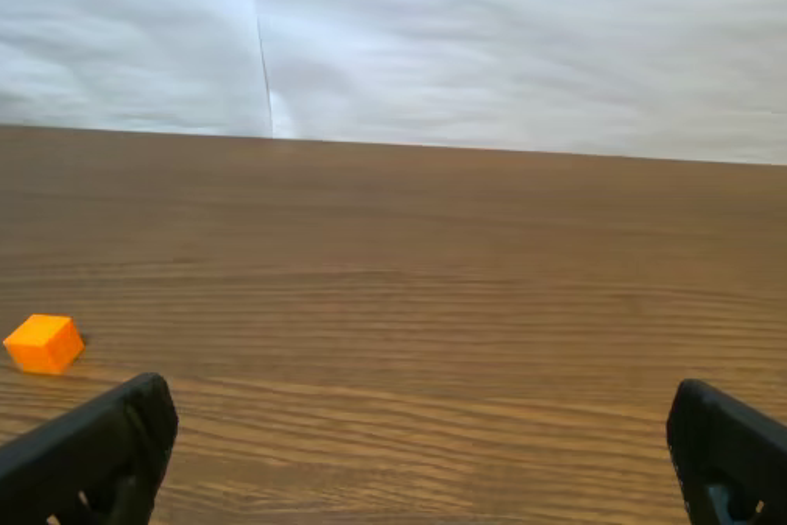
does the orange cube fall within 20 centimeters of gripper tips
(yes/no)
Answer: No.
